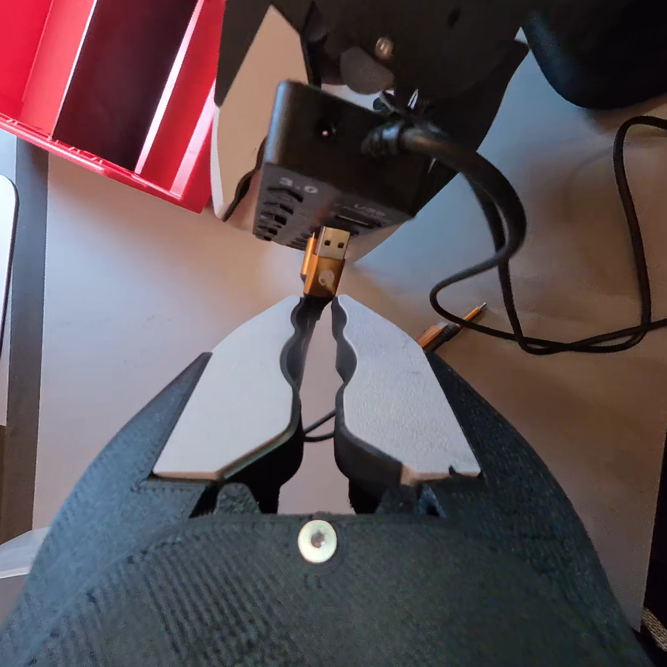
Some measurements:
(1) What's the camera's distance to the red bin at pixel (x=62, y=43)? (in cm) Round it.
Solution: The camera is 31 centimeters from the red bin at pixel (x=62, y=43).
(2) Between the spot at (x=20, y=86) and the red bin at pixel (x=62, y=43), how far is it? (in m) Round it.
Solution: Roughly 0.06 meters.
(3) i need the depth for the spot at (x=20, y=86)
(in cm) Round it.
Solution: The depth is 32 centimeters.
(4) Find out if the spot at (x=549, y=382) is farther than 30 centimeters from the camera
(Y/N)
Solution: N
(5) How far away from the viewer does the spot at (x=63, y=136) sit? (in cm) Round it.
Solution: It's 23 centimeters away.
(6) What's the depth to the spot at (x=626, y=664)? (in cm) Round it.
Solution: I'd estimate 5 centimeters.
